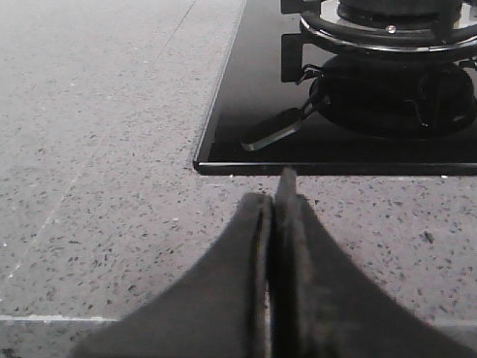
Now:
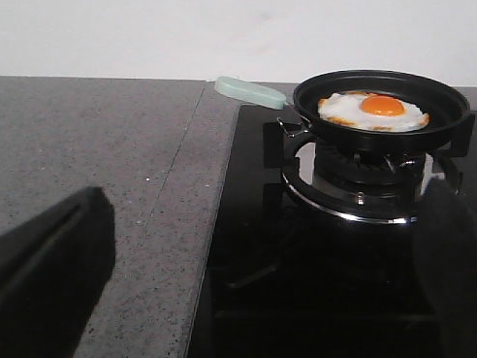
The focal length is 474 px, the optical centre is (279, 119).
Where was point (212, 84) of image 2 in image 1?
out of view
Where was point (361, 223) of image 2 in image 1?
[393, 54]
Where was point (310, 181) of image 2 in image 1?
[334, 21]
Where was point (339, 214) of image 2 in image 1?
[368, 46]
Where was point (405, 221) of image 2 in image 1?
[444, 49]
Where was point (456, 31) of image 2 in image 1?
out of view
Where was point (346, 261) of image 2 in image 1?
[378, 80]
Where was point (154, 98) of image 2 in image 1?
out of view
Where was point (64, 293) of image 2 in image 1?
on the gripper
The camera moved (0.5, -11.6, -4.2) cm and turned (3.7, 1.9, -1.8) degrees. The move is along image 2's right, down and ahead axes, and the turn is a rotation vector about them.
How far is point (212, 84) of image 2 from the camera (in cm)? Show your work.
In image 1: out of view, so can't triangulate
Depth by eye ≈ 73.1 cm
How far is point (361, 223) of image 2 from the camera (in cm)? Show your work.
In image 1: (393, 54)
Lens distortion: small
Without the rotation = (393, 54) rotated by (-3.7, -1.9, 1.8) degrees = (377, 89)
Disparity in y = 89 - 223 = -134 px
Pixels from centre = 89 - 119 = -30 px
Depth = (focal length × move down - pixels from centre × move ahead) / disparity = (474 × (-11.6) - (-30) × (-4.2)) / (-134) = (-5498.4 - 126) / (-134) = -5624.4 / (-134) = 42.0 cm
